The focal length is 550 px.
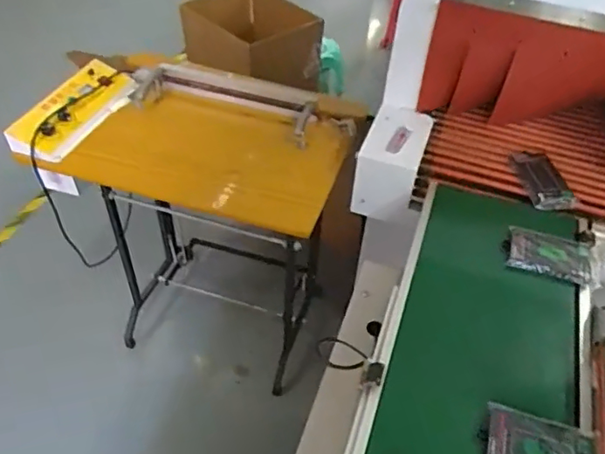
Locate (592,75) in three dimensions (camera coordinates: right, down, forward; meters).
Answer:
(0.528, -0.276, 0.986)

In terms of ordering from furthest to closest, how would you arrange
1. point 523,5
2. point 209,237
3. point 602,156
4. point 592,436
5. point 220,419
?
point 209,237
point 220,419
point 602,156
point 523,5
point 592,436

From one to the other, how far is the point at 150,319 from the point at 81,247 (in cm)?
29.3

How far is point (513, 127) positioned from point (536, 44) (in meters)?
0.183

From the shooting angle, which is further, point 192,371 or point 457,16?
point 192,371

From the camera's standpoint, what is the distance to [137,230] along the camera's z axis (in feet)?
5.124

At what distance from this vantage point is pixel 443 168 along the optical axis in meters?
1.077

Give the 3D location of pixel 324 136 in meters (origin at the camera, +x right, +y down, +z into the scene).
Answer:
(0.049, -0.199, 1.215)

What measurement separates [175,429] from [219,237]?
0.568 m

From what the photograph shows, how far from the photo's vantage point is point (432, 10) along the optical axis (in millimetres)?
1011

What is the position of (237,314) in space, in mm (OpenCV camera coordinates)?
(-196, 264, 1674)

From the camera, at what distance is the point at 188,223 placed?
1.699 m

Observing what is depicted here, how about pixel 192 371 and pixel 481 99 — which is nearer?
pixel 481 99

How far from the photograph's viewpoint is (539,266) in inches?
35.05

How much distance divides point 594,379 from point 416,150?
52.0 centimetres

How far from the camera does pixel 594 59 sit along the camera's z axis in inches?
38.04

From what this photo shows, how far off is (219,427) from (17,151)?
2.947 feet

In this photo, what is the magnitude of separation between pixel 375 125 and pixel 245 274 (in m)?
0.737

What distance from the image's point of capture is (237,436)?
5.058 ft

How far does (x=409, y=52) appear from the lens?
3.536 ft

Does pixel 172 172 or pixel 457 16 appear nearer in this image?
pixel 457 16

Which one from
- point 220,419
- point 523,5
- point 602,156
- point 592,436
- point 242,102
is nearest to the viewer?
point 592,436

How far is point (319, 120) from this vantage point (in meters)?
1.299
